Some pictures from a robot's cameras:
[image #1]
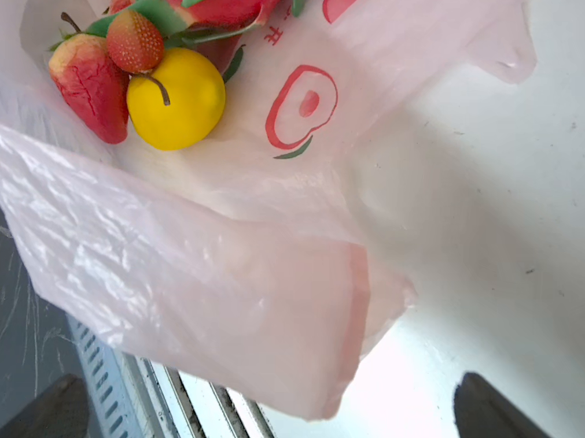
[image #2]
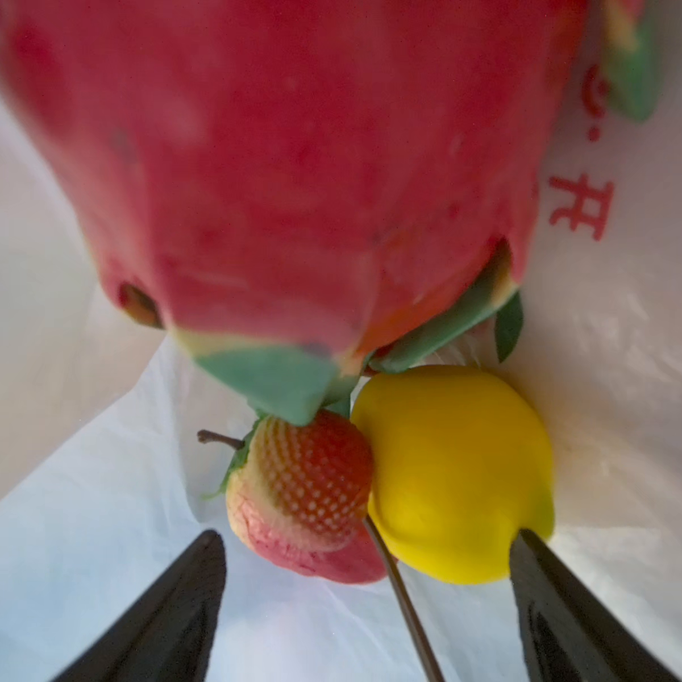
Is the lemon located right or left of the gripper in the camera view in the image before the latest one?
left
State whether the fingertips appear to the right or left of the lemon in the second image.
left
